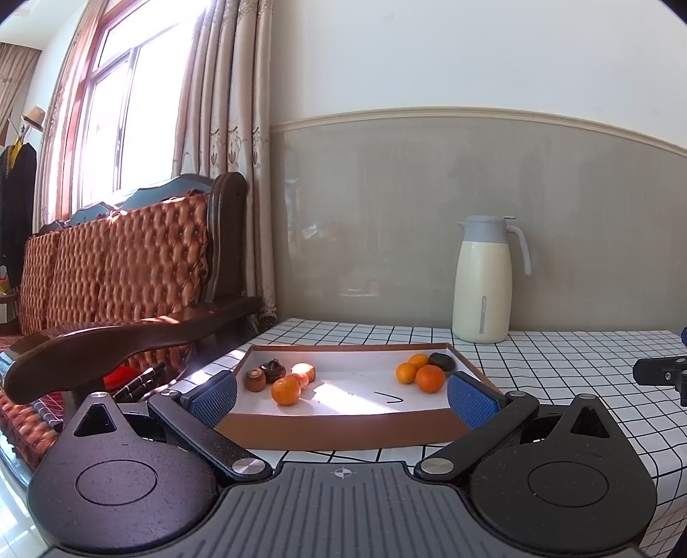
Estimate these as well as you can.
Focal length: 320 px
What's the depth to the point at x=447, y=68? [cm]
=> 68.8
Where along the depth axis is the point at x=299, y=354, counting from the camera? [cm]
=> 51.4
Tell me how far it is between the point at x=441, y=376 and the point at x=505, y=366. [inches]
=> 6.8
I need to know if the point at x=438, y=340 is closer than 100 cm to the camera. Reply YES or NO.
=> YES.
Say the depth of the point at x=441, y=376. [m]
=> 0.437
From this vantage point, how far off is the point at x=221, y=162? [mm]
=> 819
